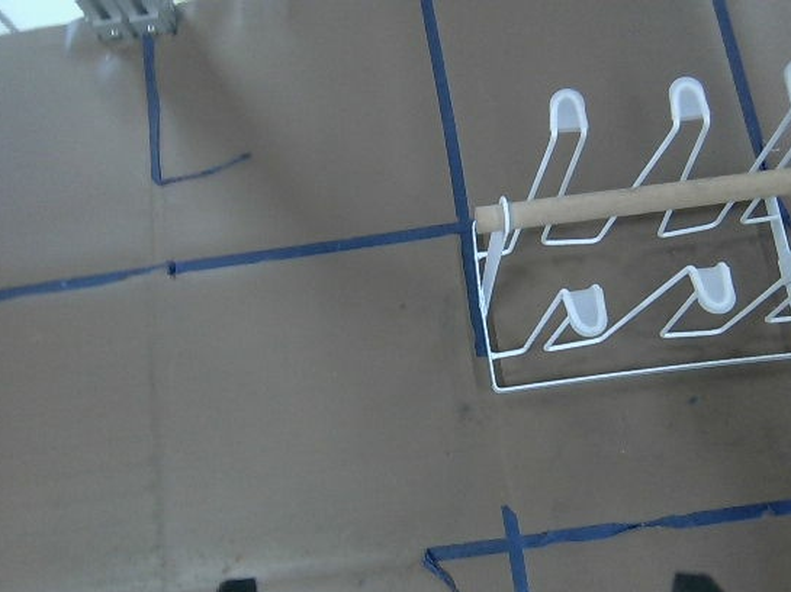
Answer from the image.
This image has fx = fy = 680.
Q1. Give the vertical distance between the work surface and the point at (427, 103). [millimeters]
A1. 0 millimeters

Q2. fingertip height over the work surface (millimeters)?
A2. 329 millimeters

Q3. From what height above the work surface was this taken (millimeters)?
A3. 498 millimeters

